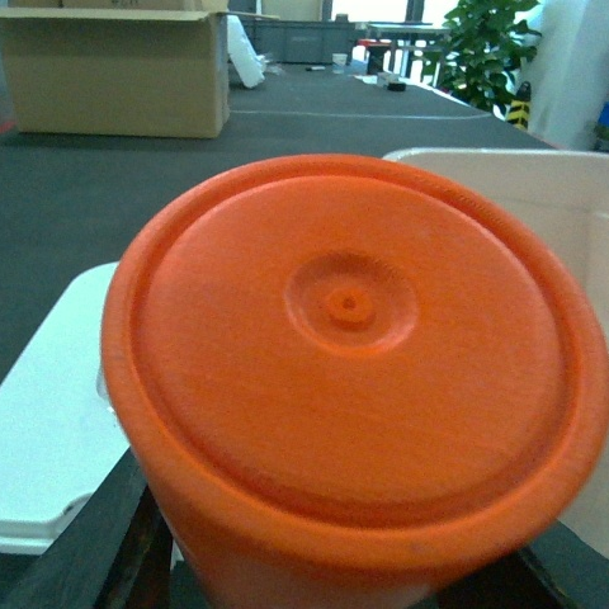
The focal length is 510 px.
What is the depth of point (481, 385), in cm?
5.9
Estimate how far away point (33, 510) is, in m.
0.29
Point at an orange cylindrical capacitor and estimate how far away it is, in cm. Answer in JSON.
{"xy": [355, 368], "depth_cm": 5.9}
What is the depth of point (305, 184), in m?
0.06
